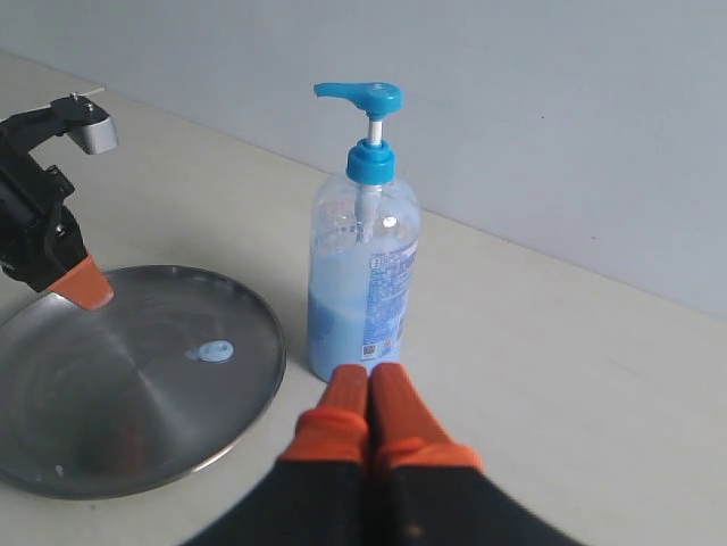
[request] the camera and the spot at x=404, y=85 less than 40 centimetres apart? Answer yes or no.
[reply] No.
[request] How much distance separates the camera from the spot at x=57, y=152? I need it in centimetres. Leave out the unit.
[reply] 78.8
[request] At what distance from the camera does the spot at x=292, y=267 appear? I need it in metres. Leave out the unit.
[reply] 0.630
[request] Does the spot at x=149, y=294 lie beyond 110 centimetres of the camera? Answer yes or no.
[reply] No.
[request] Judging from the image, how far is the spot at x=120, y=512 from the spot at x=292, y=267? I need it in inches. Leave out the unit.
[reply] 11.8
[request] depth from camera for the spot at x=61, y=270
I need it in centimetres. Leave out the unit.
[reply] 38.8
